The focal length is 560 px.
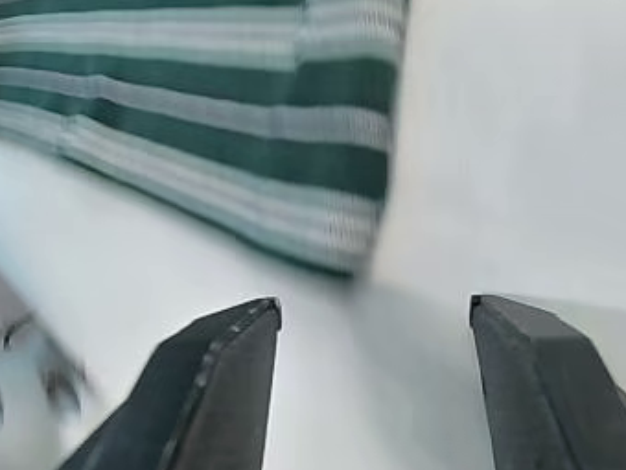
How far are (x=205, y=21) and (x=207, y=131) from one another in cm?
2.9

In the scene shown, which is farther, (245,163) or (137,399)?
(245,163)

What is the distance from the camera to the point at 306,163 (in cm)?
12.3

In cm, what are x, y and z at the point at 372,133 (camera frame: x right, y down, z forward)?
(1.2, -2.0, 11.3)

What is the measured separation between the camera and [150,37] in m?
0.18

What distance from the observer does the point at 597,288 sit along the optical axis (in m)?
0.08

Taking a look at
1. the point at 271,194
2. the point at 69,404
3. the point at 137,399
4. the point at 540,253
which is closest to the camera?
the point at 137,399

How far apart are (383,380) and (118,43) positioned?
0.15 m

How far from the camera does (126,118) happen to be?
0.618 feet

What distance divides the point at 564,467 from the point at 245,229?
96mm

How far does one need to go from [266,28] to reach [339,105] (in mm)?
34

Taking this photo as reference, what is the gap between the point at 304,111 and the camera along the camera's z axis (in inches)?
4.89

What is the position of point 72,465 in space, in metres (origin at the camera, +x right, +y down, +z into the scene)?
(-0.025, 0.024, 0.057)

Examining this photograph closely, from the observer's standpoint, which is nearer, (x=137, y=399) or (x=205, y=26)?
(x=137, y=399)

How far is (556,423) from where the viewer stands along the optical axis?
62mm

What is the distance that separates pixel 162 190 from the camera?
0.17m

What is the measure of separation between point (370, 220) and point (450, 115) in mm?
25

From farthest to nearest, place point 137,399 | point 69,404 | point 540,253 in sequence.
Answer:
point 69,404
point 540,253
point 137,399

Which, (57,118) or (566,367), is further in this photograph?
(57,118)

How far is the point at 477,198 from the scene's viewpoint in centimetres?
9.9

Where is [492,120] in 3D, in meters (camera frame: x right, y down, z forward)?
(0.032, -0.020, 0.099)

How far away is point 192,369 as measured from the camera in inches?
2.68

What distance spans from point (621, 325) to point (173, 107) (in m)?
0.13
